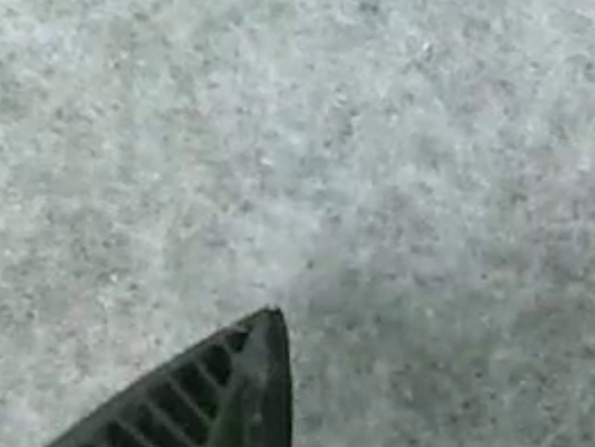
The depth of the spot at (115, 21) is 14.0 cm.
The depth at the spot at (313, 272) is 13.7 cm.
In camera coordinates, the spot at (226, 336) has a depth of 12.2 cm.
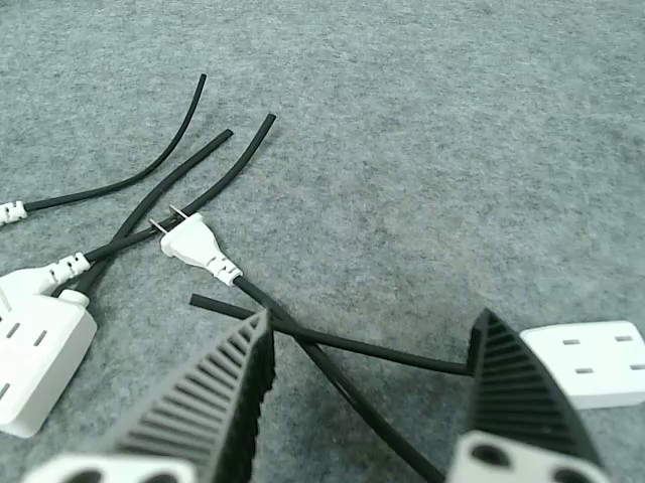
The depth of the free socket at (587, 362) is 17.4 cm.
The depth at the spot at (411, 135) is 27.9 cm.
In camera coordinates, the spot at (183, 43) has a depth of 33.5 cm.
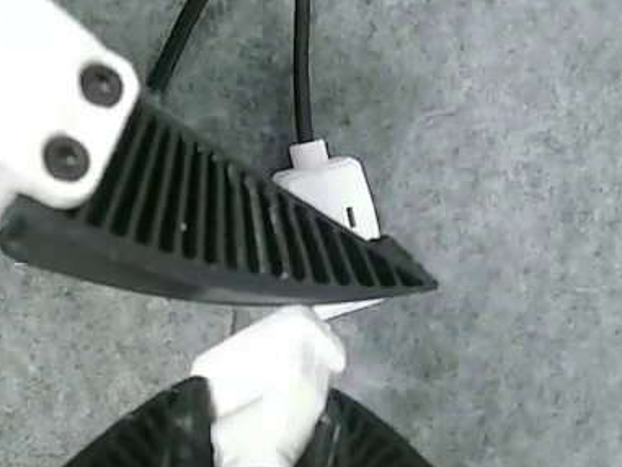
The depth of the white plug at (271, 368) is 11.9 cm.
The depth at the spot at (443, 446) is 27.6 cm.
In camera coordinates, the spot at (74, 71) has a depth of 9.7 cm.
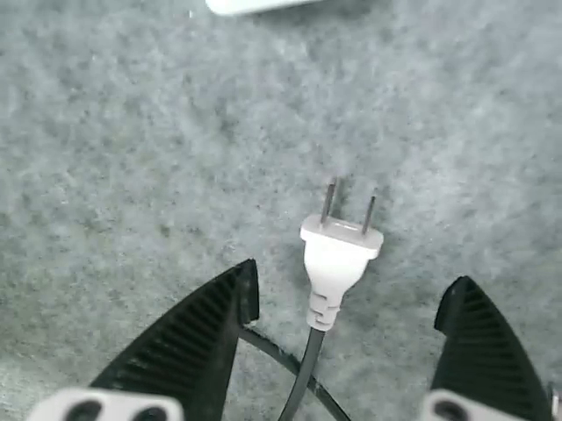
The depth of the spot at (183, 107) is 12.2 cm.
The depth at the white two-prong plug at (342, 246) is 11.9 cm.
In camera coordinates, the spot at (91, 24) has a depth of 11.5 cm.
